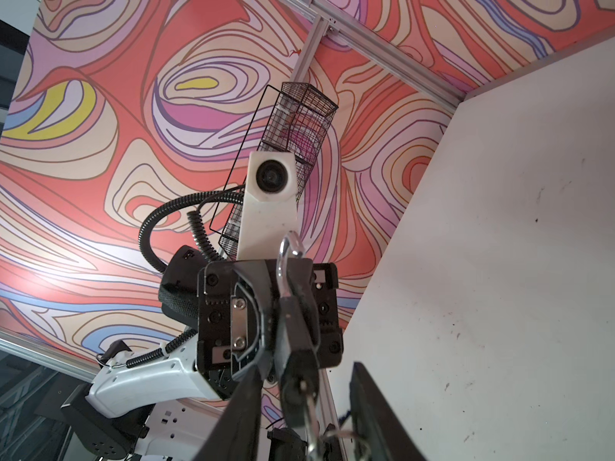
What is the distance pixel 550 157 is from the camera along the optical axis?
0.346 meters

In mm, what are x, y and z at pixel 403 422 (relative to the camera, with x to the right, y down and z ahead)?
(141, 268, 386)

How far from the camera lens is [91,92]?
1.935 ft

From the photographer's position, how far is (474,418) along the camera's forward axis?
29.9 cm

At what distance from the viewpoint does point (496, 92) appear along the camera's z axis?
0.506 metres

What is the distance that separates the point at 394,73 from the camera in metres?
0.650

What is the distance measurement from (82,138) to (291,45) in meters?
0.544

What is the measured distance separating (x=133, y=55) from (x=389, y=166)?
0.669 m

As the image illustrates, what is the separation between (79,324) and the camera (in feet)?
2.225

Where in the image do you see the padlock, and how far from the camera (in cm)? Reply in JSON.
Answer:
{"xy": [298, 331], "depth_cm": 9.4}

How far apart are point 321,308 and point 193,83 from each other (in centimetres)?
63.4

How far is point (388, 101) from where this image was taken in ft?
2.175

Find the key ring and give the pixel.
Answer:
(342,435)

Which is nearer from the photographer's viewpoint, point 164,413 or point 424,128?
point 164,413

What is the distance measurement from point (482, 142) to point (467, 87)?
0.216m

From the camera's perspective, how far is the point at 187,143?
630 mm

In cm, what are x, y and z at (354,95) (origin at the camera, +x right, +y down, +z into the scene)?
(11.8, -32.0, 65.2)

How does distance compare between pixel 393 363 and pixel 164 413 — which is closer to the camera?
pixel 164 413

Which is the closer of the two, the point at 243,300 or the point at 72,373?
the point at 243,300
